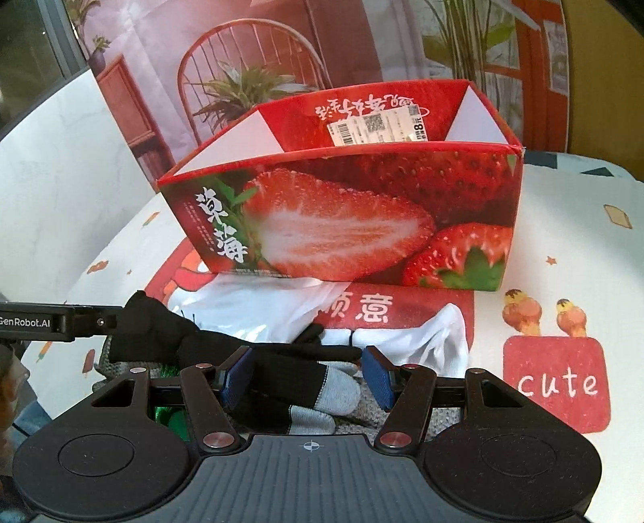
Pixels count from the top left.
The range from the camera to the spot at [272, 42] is 18.9 inches.
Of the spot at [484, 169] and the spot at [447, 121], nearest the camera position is the spot at [484, 169].
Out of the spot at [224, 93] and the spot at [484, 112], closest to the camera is the spot at [484, 112].
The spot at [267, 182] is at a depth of 8.4 inches.
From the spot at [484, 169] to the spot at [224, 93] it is 26.7 inches.
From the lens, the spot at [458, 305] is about 8.7 inches away.
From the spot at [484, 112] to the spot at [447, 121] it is 4.8 inches.
